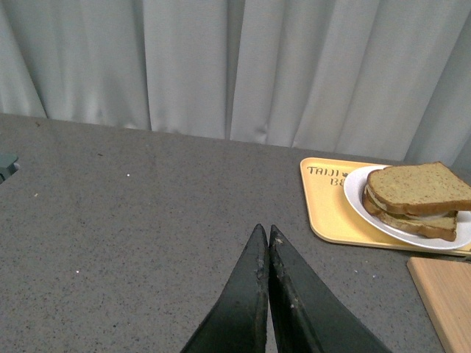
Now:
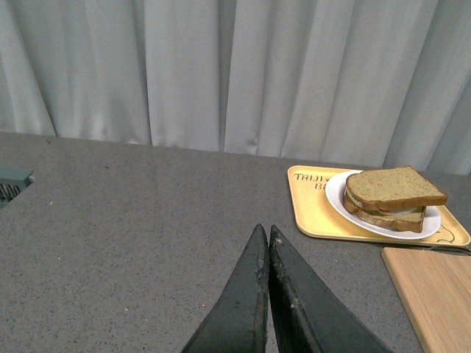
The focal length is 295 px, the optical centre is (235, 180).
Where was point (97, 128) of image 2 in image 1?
[91, 110]
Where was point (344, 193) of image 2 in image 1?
[365, 191]
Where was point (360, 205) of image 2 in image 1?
[384, 207]
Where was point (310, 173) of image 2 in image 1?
[325, 166]
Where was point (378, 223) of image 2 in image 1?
[403, 227]
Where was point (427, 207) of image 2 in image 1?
[461, 212]
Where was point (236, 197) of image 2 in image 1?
[243, 192]
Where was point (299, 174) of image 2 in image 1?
[312, 167]
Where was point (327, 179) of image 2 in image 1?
[345, 174]
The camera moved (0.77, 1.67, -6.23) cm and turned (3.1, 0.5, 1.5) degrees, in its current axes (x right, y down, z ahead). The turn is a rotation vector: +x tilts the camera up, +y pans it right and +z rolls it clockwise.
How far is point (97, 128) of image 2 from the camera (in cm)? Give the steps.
In image 1: (91, 110)
Lens distortion: small
With the camera's turn undone = (91, 110) rotated by (-3.1, -0.5, -1.5) degrees = (88, 130)
Parallax in x = 88 − 97 = -9 px, too small to triangulate
Depth ≈ 75.9 cm
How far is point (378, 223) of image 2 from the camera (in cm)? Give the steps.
In image 1: (403, 227)
Lens distortion: small
With the camera's turn undone = (403, 227) rotated by (-3.1, -0.5, -1.5) degrees = (403, 239)
Parallax in x = 403 − 378 = 25 px
Pixels from centre = 403 − 235 = 168 px
Depth = (focal length × move right − pixels from centre × move ahead) / parallax = (295 × 0.77 − 168 × (-6.23)) / 25 = (227.15 − (-1046.64)) / 25 = 1273.79 / 25 = 51.0 cm
